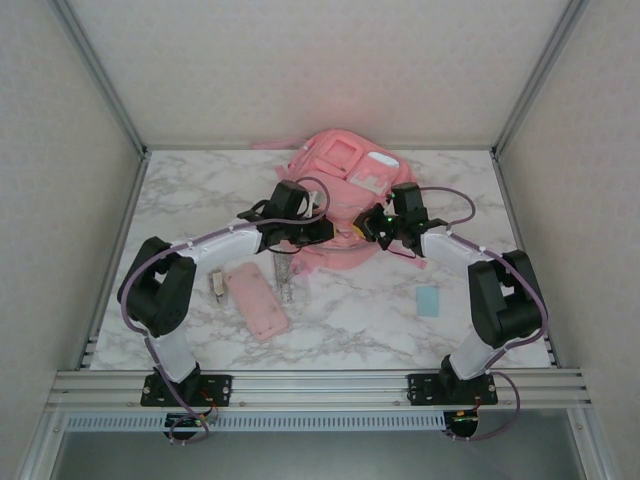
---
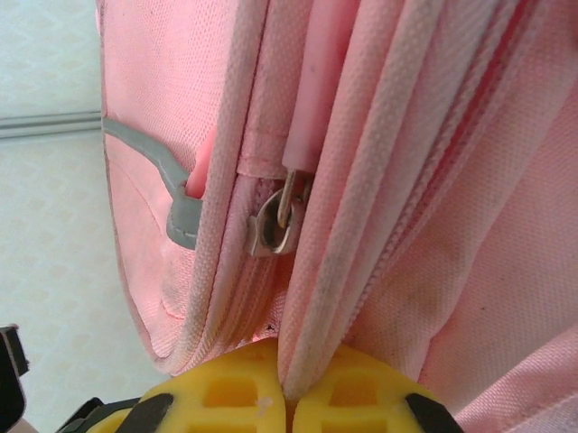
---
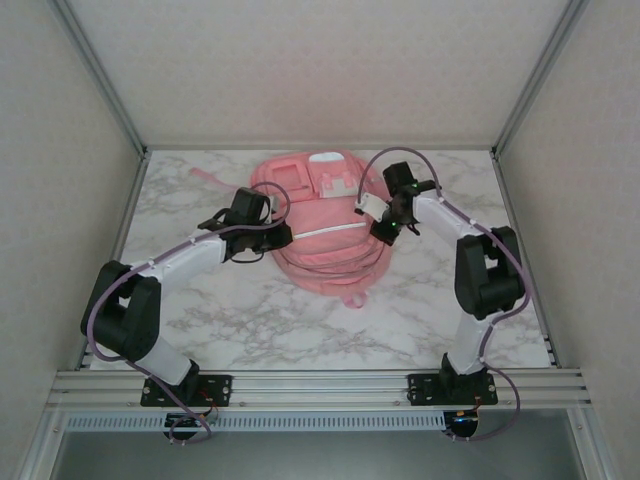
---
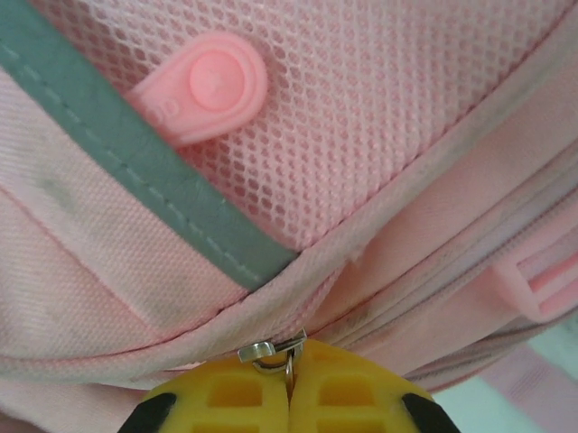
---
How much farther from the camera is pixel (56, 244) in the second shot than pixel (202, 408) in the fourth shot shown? 59.1 cm
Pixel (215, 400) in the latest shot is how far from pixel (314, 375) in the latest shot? 1.9 cm
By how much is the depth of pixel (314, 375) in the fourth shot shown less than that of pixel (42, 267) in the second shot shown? 56.4 cm
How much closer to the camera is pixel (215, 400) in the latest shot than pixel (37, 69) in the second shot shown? 45.6 cm
